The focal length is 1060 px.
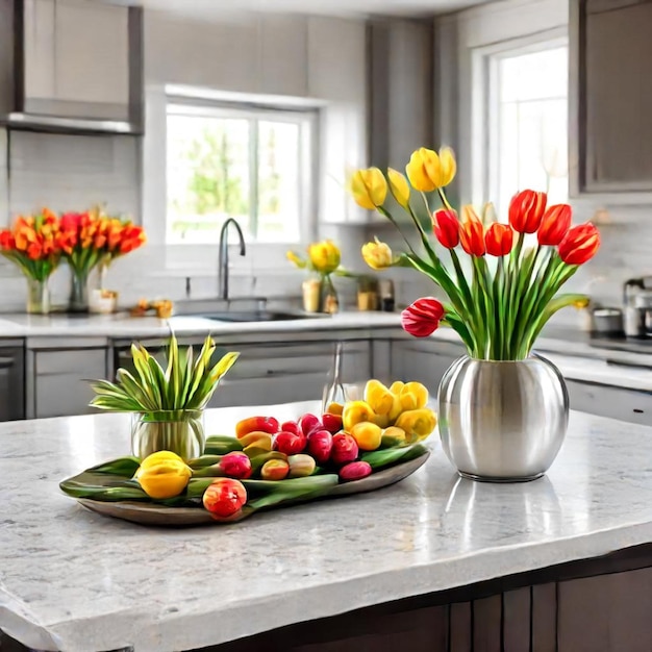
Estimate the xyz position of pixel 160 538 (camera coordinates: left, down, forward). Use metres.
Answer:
(0.23, 0.29, 1.45)

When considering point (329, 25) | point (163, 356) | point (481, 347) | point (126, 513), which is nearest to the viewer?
point (126, 513)

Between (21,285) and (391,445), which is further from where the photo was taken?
(21,285)

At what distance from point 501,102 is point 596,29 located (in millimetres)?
1050

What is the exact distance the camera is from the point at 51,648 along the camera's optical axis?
1.11m

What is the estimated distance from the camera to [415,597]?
1.40 m

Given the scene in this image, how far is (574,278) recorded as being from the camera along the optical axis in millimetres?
4605

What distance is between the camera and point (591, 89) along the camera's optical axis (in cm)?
405

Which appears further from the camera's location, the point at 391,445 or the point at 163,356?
the point at 163,356

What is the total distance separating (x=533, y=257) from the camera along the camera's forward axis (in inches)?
69.6

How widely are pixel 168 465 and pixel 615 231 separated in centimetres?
327

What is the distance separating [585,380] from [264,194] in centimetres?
229

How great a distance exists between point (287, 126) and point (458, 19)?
100 centimetres

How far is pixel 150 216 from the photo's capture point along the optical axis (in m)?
4.98

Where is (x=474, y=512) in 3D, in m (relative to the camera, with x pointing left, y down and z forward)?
(-0.22, 0.28, 1.59)

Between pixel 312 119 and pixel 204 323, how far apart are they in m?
1.35

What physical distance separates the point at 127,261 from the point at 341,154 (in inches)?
47.8

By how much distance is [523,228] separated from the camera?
5.56 feet

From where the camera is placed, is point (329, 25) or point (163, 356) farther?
point (329, 25)

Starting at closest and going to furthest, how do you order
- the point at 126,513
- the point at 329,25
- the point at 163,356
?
the point at 126,513
the point at 163,356
the point at 329,25

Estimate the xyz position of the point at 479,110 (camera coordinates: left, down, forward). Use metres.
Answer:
(-0.74, -1.03, 5.06)

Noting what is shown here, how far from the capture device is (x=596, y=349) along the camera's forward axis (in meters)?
4.11

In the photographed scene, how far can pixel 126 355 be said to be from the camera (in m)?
4.20
